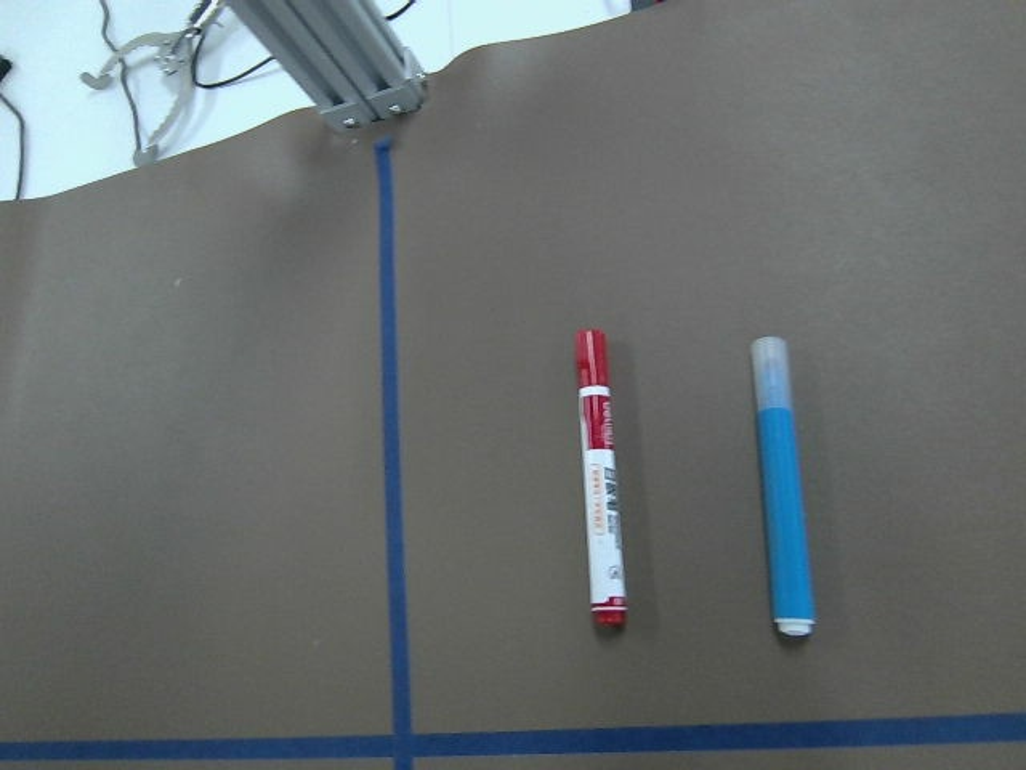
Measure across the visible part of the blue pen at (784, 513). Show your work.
True size: about 13.4 cm
Opposite edges: (768, 337), (796, 635)
Size in the image = sqrt((796 - 768)^2 + (635 - 337)^2) = 299 px
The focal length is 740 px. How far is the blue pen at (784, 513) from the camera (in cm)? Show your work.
Distance = focal length * true size / size in the image = 740 * 13.4 / 299 = 33.2 cm
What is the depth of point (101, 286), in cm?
53.5
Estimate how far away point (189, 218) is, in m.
0.525
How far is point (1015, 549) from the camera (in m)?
0.300
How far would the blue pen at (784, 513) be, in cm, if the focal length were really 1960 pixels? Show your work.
Distance = focal length * true size / size in the image = 1960 * 13.4 / 299 = 87.8 cm
